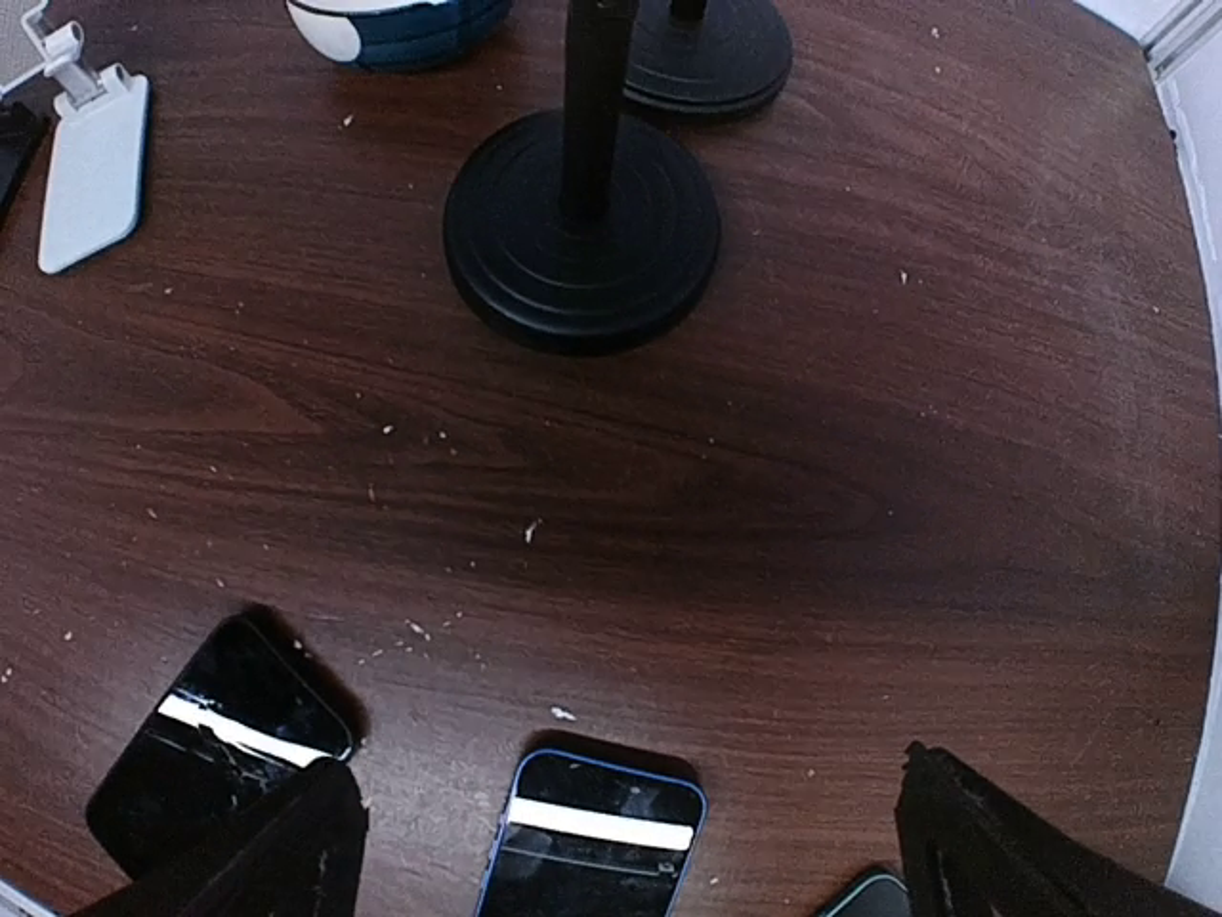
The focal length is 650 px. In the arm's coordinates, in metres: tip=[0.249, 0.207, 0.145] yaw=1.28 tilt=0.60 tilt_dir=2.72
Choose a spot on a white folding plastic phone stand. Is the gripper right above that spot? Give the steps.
White folding plastic phone stand: at (90, 211)
Where the gripper would land: (598, 674)
Gap right in the picture: about -0.253 m
Gap up in the picture: about 0.203 m
Picture right, in the arm's axes = (cos(yaw), sin(yaw)) = (cos(1.28), sin(1.28)) = (0.287, 0.958)
Picture up, in the arm's axes = (-sin(yaw), cos(yaw)) = (-0.958, 0.287)
Move = gap right * picture right + gap up * picture up = -0.253 * (0.287, 0.958) + 0.203 * (-0.958, 0.287) = (-0.267, -0.184) m
Goal = tip + move = (0.249, 0.207) + (-0.267, -0.184) = (-0.018, 0.023) m
Length of the move = sqrt((-0.267)^2 + (-0.184)^2) = 0.324 m
Lined up (within 0.02 m)? 0.324 >= 0.02, so no
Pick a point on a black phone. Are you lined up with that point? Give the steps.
Black phone: at (596, 839)
Where the gripper would land: (598, 674)
Gap right in the picture: about -0.002 m
Gap up in the picture: about -0.063 m
Picture right, in the arm's axes = (cos(yaw), sin(yaw)) = (cos(1.28), sin(1.28)) = (0.287, 0.958)
Picture up, in the arm's axes = (-sin(yaw), cos(yaw)) = (-0.958, 0.287)
Move = gap right * picture right + gap up * picture up = -0.002 * (0.287, 0.958) + (-0.063) * (-0.958, 0.287) = (0.060, -0.020) m
Goal = tip + move = (0.249, 0.207) + (0.060, -0.020) = (0.309, 0.187) m
Length of the move = sqrt(0.060^2 + (-0.020)^2) = 0.063 m
Lined up (within 0.02 m)? 0.063 >= 0.02, so no
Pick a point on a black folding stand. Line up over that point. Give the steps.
Black folding stand: at (583, 224)
Where the gripper would land: (598, 674)
Gap right in the picture: about -0.004 m
Gap up in the picture: about 0.167 m
Picture right, in the arm's axes = (cos(yaw), sin(yaw)) = (cos(1.28), sin(1.28)) = (0.287, 0.958)
Picture up, in the arm's axes = (-sin(yaw), cos(yaw)) = (-0.958, 0.287)
Move = gap right * picture right + gap up * picture up = -0.004 * (0.287, 0.958) + 0.167 * (-0.958, 0.287) = (-0.161, 0.044) m
Goal = tip + move = (0.249, 0.207) + (-0.161, 0.044) = (0.088, 0.251) m
Length of the move = sqrt((-0.161)^2 + 0.044^2) = 0.167 m
Already lined up (within 0.02 m)? 0.167 >= 0.02, so no
